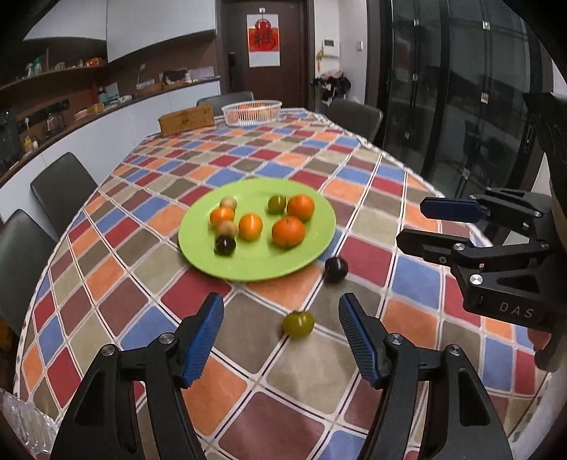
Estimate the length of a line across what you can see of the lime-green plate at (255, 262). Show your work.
Physical size ≈ 21.5 cm
Opposite edges: (179, 246), (334, 212)
Size in pixels = sqrt((334 - 179)^2 + (246 - 212)^2) = 159 px
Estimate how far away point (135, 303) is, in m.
0.218
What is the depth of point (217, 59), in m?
1.479
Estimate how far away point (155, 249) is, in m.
0.286
